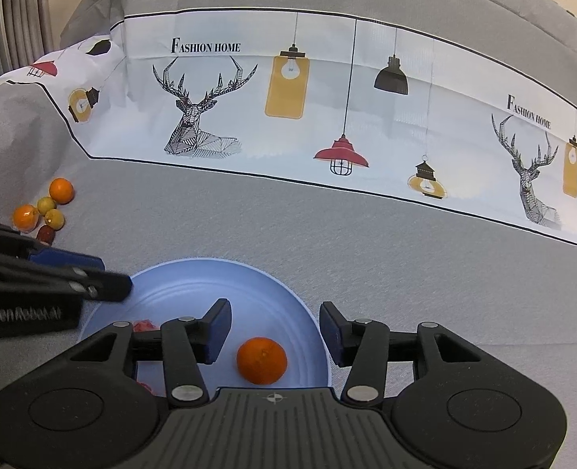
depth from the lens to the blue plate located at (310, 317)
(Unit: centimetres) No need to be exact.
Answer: 23 centimetres
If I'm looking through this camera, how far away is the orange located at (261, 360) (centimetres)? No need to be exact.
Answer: 20 centimetres
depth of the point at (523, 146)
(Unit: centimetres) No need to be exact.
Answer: 41 centimetres
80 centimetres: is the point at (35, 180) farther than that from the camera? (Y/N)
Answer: N
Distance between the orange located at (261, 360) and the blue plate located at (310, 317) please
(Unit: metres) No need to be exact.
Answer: 0.05 metres
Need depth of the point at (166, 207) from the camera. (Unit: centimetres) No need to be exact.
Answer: 34 centimetres
